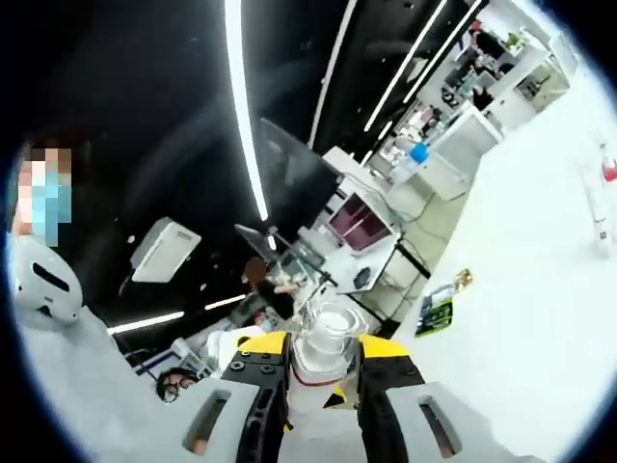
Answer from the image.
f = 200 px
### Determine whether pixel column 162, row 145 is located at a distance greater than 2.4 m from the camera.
no

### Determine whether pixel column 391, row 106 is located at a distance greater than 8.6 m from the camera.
no

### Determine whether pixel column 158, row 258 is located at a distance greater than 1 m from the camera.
yes

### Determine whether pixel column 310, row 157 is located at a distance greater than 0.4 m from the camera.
yes

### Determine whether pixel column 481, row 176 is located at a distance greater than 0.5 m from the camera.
yes

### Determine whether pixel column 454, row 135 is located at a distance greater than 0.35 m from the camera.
yes

